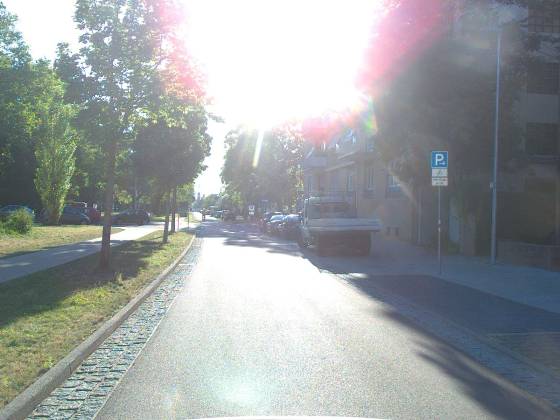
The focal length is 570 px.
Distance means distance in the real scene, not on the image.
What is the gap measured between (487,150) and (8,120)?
4017 cm

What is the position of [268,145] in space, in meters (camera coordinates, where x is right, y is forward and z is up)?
(-1.48, 72.45, 7.91)

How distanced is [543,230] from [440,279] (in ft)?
40.2

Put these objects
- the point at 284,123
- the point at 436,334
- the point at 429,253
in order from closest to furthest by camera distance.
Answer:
the point at 436,334, the point at 429,253, the point at 284,123

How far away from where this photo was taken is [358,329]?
24.1 ft

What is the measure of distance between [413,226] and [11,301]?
21.3 m

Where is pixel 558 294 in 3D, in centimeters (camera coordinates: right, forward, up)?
(546, 1125, -157)

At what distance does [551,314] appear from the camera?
8946 millimetres

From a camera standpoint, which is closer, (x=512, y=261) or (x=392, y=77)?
(x=512, y=261)

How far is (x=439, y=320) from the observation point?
8.55 meters

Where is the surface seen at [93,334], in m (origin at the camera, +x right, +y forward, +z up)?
(-2.11, 6.36, -1.34)

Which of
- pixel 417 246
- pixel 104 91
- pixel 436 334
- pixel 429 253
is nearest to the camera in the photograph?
pixel 436 334

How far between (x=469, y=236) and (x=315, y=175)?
87.3 ft

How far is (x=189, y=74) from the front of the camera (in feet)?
42.8

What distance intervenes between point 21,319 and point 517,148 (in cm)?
2574

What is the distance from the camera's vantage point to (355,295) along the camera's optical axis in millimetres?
10753

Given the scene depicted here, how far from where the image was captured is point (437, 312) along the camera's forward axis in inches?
362

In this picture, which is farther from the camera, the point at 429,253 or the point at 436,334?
the point at 429,253

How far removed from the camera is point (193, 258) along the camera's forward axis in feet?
61.7

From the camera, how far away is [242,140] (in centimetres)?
7213

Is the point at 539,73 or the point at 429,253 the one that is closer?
the point at 429,253

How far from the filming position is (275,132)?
74576 mm

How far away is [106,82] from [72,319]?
8331 millimetres
